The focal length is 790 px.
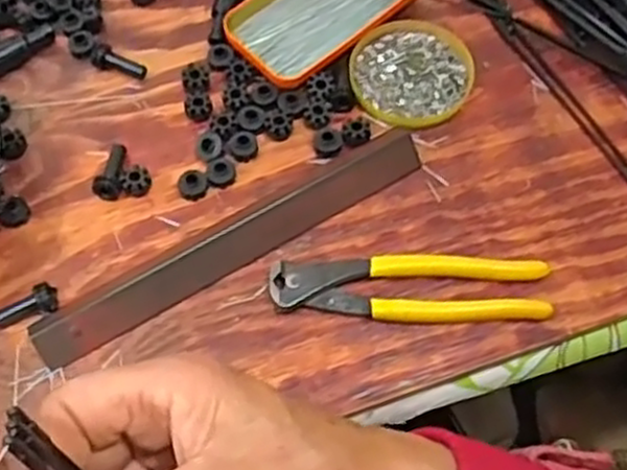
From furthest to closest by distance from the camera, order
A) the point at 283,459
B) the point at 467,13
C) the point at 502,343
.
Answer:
the point at 467,13
the point at 502,343
the point at 283,459

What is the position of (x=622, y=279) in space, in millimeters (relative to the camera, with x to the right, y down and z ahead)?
(190, 27, 490)

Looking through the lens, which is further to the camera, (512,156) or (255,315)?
(512,156)

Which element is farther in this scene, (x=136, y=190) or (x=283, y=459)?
(x=136, y=190)

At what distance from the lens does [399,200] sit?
0.51 m

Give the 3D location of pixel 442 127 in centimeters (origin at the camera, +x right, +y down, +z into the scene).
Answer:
(8.8, -7.3, 53.8)

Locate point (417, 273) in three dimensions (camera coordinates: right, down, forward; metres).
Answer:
(0.064, 0.023, 0.483)

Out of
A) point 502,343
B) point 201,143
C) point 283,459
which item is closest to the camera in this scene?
point 283,459

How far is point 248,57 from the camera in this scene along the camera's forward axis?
545 millimetres

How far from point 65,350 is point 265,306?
12.1 centimetres

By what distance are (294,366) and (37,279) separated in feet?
0.56

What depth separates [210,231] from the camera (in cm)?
50.3

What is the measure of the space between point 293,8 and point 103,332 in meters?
0.27

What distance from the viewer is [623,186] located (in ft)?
1.70

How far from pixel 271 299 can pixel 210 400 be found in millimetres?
217

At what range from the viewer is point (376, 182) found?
20.00 inches

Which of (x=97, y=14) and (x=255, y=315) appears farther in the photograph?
(x=97, y=14)

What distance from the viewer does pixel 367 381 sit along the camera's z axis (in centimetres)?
46.0

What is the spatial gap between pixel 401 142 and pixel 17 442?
1.150ft

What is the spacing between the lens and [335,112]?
0.53 meters

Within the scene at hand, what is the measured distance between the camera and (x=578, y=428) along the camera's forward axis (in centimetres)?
114.7

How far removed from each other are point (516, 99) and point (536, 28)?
0.07 m

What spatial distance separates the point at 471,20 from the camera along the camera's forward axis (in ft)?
1.88
